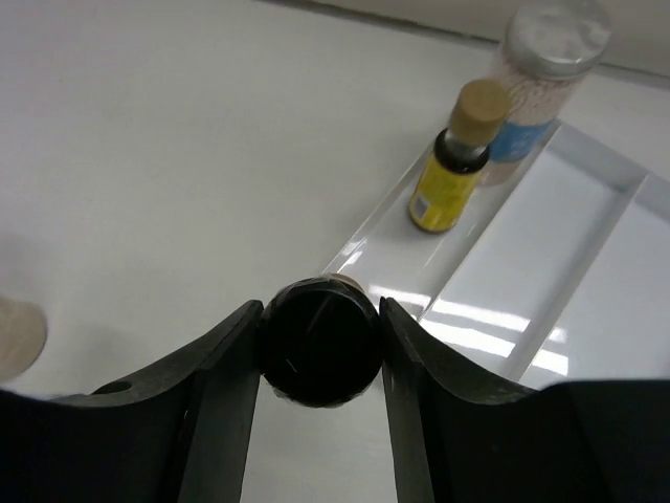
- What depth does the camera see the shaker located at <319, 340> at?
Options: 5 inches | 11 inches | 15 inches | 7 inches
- 5 inches
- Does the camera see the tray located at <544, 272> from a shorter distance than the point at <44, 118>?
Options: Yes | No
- Yes
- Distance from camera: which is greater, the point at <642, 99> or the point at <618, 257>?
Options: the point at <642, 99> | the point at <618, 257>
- the point at <642, 99>
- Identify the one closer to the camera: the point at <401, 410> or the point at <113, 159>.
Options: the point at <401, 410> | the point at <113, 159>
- the point at <401, 410>
